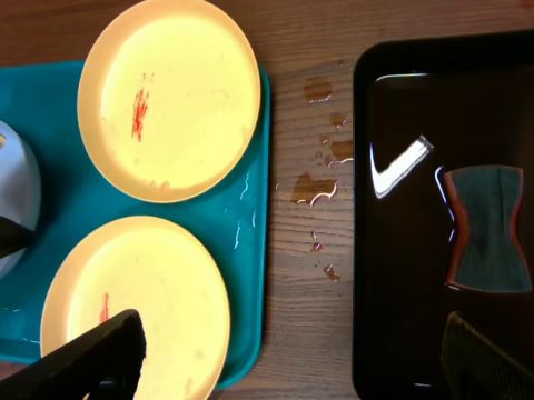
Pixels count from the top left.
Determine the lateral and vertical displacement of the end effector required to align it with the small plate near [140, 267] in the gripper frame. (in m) 0.14m left; 0.13m down
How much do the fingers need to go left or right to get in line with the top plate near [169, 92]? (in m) 0.12m left
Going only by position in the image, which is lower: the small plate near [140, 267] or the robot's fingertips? The robot's fingertips
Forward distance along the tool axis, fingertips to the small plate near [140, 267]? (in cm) Approx. 21cm
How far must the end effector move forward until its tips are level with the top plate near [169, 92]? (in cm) Approx. 28cm
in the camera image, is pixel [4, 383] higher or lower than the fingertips Lower
